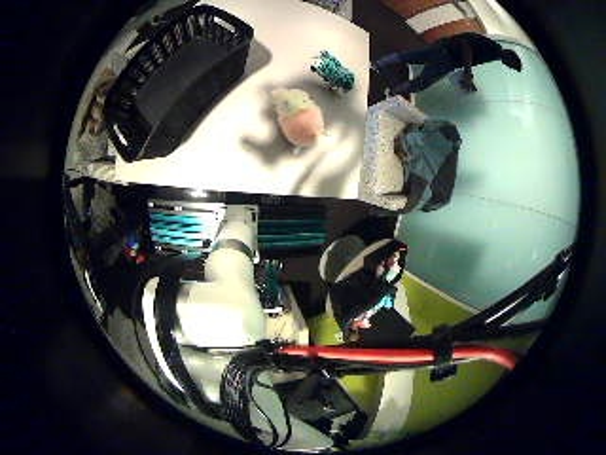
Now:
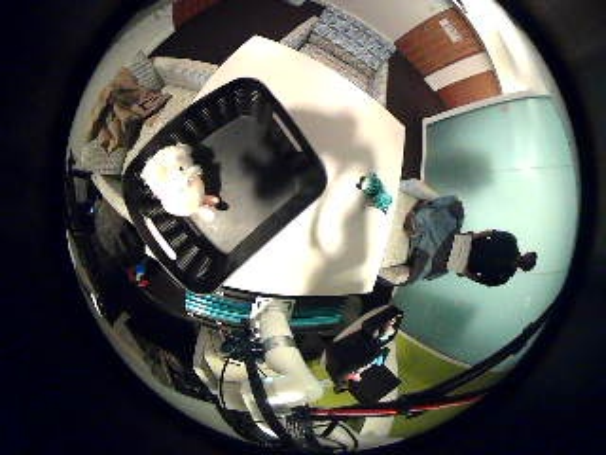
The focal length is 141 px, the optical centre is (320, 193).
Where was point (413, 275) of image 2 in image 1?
[412, 203]
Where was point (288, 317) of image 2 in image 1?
[253, 229]
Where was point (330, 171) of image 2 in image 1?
[277, 57]
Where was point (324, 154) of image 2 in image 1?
[270, 46]
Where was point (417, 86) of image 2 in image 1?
[398, 28]
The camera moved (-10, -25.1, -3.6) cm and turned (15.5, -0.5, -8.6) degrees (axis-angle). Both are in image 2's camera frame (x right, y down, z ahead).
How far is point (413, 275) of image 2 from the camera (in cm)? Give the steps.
Match in image 1: (412, 203)
Lens distortion: too large to triangulate
Estimated depth: about 88.3 cm
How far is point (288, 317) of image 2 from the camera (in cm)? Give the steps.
Match in image 1: (253, 229)
Lens distortion: too large to triangulate
Estimated depth: about 38.8 cm
